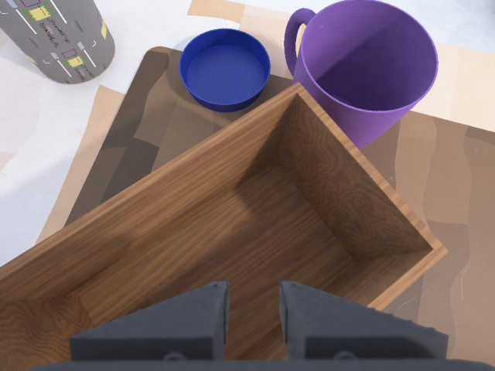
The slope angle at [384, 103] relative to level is 84°.
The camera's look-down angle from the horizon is 73°.
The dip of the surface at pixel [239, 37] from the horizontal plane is 79°.
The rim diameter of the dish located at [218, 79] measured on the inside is 8.0 cm.
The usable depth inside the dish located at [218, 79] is 1.6 cm.
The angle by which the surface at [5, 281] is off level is 89°.
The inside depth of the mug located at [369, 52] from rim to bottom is 9.5 cm.
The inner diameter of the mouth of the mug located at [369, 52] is 8.3 cm.
